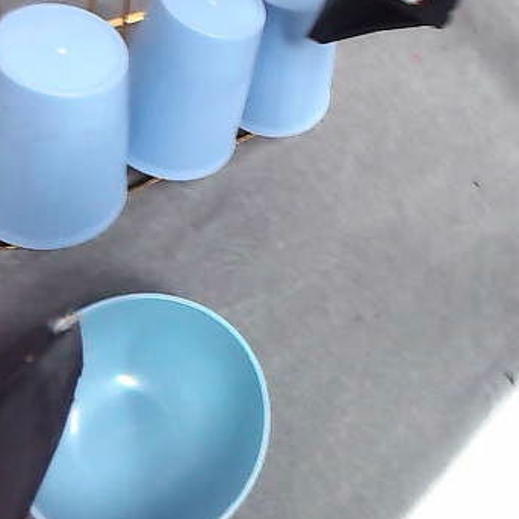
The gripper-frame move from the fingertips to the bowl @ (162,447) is 93 mm left, 195 mm down and 184 mm forward.
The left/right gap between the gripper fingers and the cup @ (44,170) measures 136 mm left.
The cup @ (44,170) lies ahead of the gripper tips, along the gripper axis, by 193 mm.
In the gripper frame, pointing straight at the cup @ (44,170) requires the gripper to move down.
